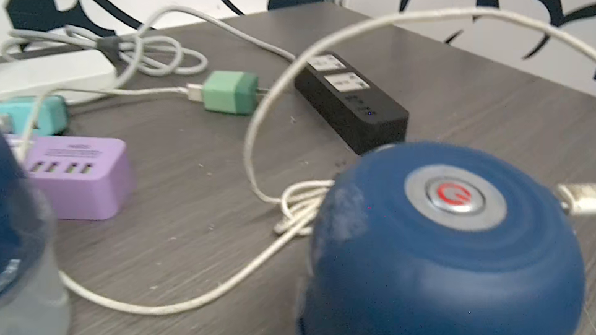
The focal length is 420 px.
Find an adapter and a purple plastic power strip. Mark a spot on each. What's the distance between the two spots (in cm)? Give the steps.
Adapter: at (367, 117), depth ≈ 35.2 cm
Purple plastic power strip: at (78, 168), depth ≈ 26.6 cm
Offset in the image plane ≈ 20.3 cm
Depth offset = 35.2 - 26.6 = 8.6 cm
Total distance = √(offset in the image plane² + depth offset²) = √(20.3² + 8.6²) = 22.0 cm
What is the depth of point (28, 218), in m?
0.166
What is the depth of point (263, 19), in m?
0.660
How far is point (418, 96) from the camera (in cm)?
46.8
